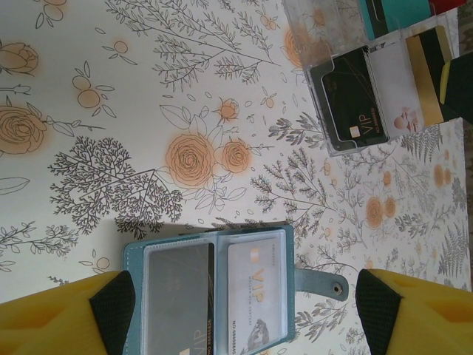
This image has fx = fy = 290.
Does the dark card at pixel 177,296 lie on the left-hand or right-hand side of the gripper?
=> left
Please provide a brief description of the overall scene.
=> The photo shows a surface covered with a floral pattern of dark line-drawn plants and orange blooms. A blue card wallet lies near the bottom, and a clear plastic holder with further cards is at the upper right. Yellow and black gripper fingers are visible at the edges of the view.
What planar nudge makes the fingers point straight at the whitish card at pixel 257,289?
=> right 13mm / down 111mm
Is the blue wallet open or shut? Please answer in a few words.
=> It is open.
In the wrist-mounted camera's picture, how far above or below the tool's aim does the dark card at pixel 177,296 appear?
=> down 81mm
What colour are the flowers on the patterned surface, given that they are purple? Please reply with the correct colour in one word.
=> Orange
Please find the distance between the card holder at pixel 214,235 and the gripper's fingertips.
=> 128mm
